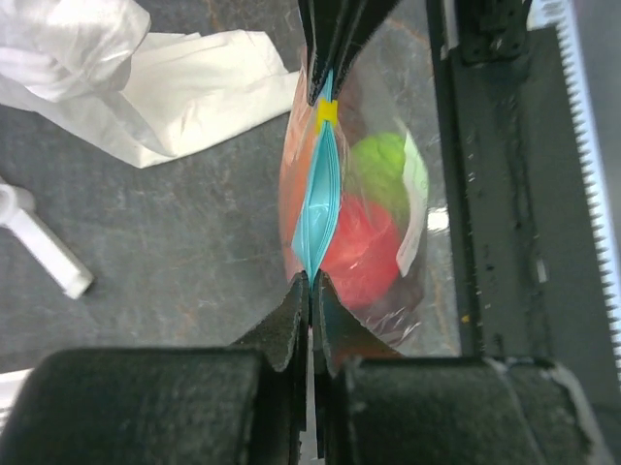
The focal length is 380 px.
Estimate the distance that separates the spot at pixel 143,180 and the teal zipper near 319,207. Report lengths in cm.
Answer:
Estimated: 41.4cm.
how far away is the teal zipper near 319,207 from the camera in this shot
Report lengths in cm.
Answer:
Maybe 14.8cm.
What is the depth separation between the spot at pixel 481,222 and the spot at pixel 179,279, the farther of the two (cm)?
Answer:
6.4cm more distance.
What's the distance from my viewpoint to the spot at pixel 432,248 (cm)?
Answer:
I'd estimate 39.6cm.
How much distance separates the camera from the spot at pixel 529,51 (cm)?
Answer:
The camera is 40.6cm from the spot at pixel 529,51.
Where along the depth axis is the spot at pixel 495,172, counting from the camera (cm)?
Answer:
That's 39.4cm.
In this picture, how far from the camera is the spot at pixel 403,108 (cm)?
Answer:
43.0cm from the camera.
